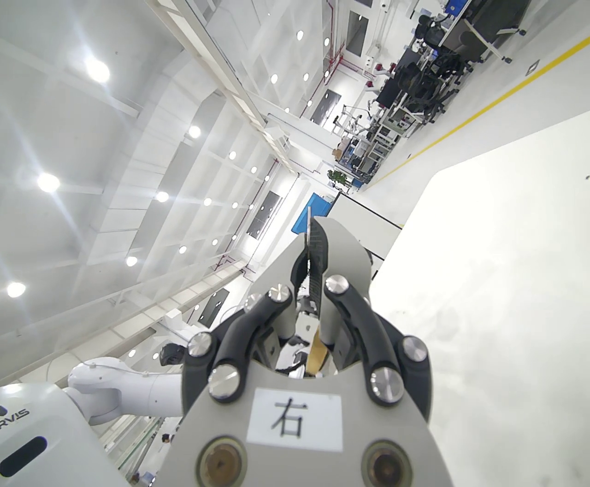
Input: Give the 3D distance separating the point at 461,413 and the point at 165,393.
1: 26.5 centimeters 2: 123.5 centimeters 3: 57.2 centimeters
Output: 3
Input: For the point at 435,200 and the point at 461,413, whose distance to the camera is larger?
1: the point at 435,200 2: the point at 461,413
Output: 1
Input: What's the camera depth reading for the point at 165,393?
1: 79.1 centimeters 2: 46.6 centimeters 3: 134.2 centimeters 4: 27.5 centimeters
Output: 2
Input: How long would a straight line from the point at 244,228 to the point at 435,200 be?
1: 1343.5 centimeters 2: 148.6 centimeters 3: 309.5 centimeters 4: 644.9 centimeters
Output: 4
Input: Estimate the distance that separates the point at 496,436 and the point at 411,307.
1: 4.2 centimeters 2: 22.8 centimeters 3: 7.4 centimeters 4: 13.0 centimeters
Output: 2
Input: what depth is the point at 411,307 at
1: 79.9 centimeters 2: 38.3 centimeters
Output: 2
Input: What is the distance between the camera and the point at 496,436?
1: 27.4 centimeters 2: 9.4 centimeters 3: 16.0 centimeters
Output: 3
